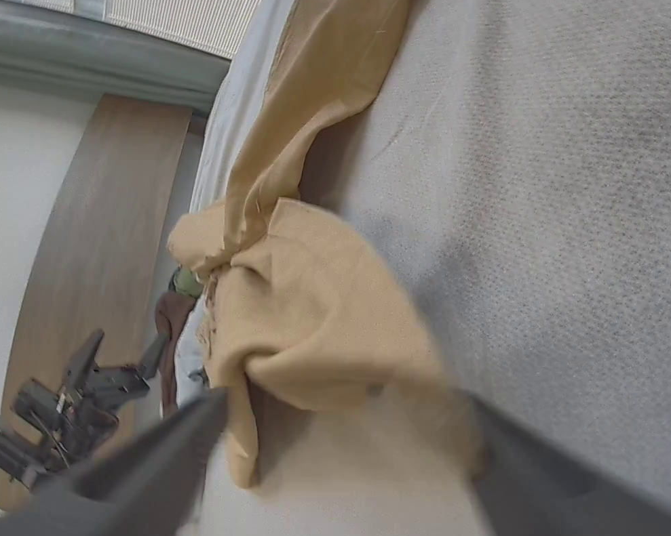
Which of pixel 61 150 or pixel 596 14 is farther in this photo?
pixel 61 150

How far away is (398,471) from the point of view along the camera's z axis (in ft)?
0.414

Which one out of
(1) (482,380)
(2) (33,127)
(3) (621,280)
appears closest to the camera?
(3) (621,280)

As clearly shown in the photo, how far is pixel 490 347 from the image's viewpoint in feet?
0.324

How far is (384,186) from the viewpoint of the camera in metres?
0.159

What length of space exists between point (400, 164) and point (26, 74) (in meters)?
1.670

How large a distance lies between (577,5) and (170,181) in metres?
1.352

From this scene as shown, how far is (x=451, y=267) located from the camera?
0.382ft

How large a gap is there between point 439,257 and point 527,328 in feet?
0.140

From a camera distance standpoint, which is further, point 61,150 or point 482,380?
point 61,150

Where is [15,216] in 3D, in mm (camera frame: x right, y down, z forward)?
(-1105, -134, 942)

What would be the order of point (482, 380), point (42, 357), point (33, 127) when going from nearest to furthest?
point (482, 380) → point (42, 357) → point (33, 127)

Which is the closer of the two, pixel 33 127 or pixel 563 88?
pixel 563 88

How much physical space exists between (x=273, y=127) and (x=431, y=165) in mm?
118

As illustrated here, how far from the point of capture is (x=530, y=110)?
3.51 inches

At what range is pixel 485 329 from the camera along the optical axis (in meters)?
0.101

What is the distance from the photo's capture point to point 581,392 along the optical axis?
72mm

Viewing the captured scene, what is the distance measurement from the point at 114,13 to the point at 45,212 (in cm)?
80.0

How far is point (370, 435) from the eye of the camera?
0.144m

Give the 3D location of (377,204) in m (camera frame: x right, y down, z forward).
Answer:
(0.020, -0.029, 0.163)

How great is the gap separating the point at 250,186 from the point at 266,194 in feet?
0.096

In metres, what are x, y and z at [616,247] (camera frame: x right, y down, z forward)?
(0.064, -0.002, 0.067)

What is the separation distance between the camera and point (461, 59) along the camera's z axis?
0.116 metres
